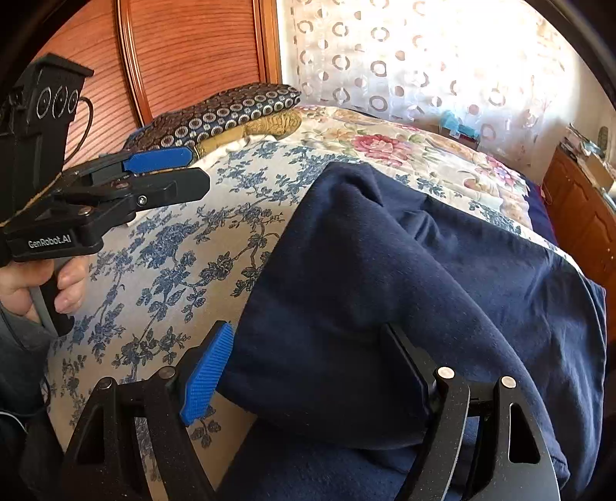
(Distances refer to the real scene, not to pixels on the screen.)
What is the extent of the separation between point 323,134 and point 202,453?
3.594 feet

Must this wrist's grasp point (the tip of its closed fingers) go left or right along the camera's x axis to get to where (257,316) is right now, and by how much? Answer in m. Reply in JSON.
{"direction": "left", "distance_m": 0.027}

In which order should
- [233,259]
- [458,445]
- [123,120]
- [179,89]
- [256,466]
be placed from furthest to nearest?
[179,89]
[123,120]
[233,259]
[256,466]
[458,445]

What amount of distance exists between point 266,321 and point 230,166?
0.26 metres

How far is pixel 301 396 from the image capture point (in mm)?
100

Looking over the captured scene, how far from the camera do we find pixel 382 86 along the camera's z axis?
1.37 metres

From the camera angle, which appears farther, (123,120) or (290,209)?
(123,120)

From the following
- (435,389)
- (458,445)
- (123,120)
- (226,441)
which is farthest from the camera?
(123,120)

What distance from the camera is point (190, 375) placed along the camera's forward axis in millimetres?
70

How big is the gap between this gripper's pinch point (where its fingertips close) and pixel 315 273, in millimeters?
32

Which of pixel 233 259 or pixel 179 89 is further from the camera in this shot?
pixel 179 89

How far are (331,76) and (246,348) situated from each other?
2.08m

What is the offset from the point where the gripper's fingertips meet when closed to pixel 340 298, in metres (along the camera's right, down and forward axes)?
(0.016, -0.020, -0.009)

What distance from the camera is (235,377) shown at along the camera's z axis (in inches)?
4.26

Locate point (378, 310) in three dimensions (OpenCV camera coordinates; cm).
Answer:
(3.6, 2.2, 11.3)

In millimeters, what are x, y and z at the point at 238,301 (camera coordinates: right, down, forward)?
(-51, 27, 173)

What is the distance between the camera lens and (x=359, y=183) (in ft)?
0.53

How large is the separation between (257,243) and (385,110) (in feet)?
6.14

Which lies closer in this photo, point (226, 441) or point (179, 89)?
point (226, 441)

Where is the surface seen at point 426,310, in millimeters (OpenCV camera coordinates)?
(60, 22, 108)

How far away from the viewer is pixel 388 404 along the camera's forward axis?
0.09 m

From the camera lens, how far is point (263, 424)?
0.11 metres

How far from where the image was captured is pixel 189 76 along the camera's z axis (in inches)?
23.73

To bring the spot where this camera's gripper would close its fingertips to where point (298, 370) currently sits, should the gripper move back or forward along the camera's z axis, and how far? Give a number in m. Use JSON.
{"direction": "back", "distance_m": 0.023}

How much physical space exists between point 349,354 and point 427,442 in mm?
65

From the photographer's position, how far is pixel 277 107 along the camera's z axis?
28.7 centimetres

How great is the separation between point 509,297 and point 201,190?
0.778ft
